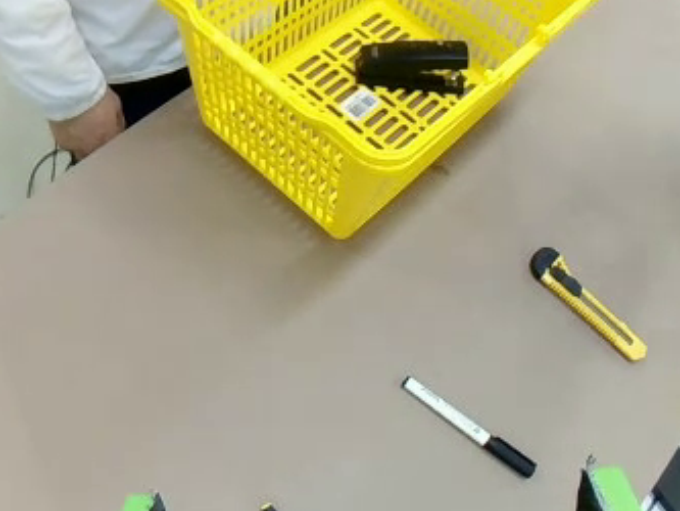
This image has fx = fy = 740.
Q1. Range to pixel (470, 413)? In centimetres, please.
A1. 62.4 cm.

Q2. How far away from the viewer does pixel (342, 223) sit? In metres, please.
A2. 0.626 m.

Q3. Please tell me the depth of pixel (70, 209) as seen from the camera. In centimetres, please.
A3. 64.4 cm.

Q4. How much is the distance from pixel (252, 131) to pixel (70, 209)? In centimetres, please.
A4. 18.4 cm.

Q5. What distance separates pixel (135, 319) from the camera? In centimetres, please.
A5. 60.9 cm.

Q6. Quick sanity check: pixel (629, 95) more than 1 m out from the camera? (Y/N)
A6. N.

